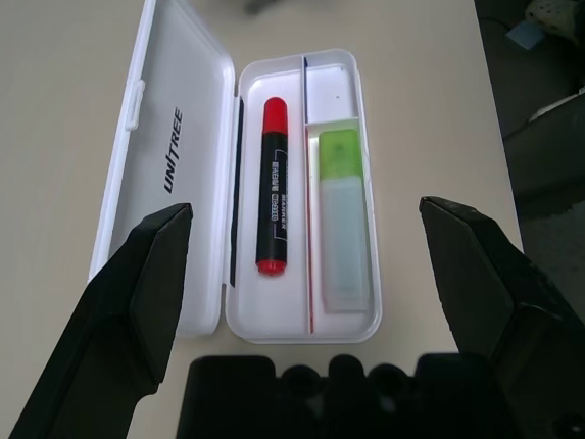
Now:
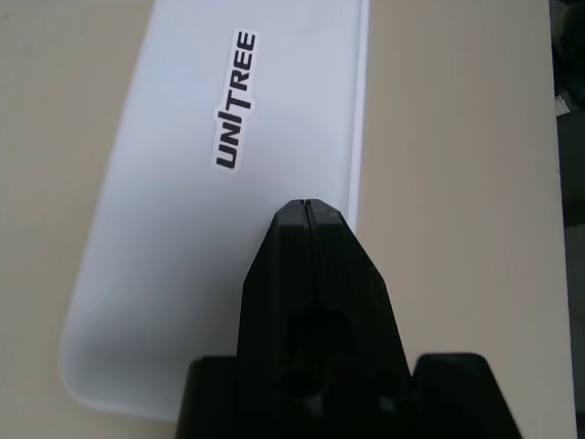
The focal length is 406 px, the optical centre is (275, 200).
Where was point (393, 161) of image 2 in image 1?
[390, 179]
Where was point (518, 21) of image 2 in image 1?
[459, 73]
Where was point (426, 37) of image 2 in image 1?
[399, 96]
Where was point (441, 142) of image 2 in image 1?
[419, 161]
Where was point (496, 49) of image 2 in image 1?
[447, 94]
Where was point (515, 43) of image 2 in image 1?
[459, 88]
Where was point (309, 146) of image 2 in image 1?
[334, 180]
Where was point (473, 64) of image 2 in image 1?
[433, 108]
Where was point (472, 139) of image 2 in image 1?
[439, 156]
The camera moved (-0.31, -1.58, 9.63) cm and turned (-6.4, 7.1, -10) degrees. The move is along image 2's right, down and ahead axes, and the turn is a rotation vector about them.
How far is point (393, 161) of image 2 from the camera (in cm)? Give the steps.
In image 1: (390, 179)
Lens distortion: small
Without the rotation = (390, 179) rotated by (6.4, -7.1, 10) degrees = (344, 150)
Shift in x = 344 - 393 = -49 px
Pixels from centre = 344 - 275 = 69 px
Depth = (focal length × move right - pixels from centre × move ahead) / shift = (406 × (-0.31) - 69 × 9.63) / (-49) = (-125.86 - 664.47) / (-49) = -790.33 / (-49) = 16.1 cm
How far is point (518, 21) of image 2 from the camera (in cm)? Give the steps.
In image 1: (459, 73)
Lens distortion: small
Without the rotation = (459, 73) rotated by (6.4, -7.1, 10) degrees = (429, 59)
Shift in x = 429 - 518 = -89 px
Pixels from centre = 429 - 275 = 154 px
Depth = (focal length × move right - pixels from centre × move ahead) / shift = (406 × (-0.31) - 154 × 9.63) / (-89) = (-125.86 - 1483.02) / (-89) = -1608.88 / (-89) = 18.1 cm
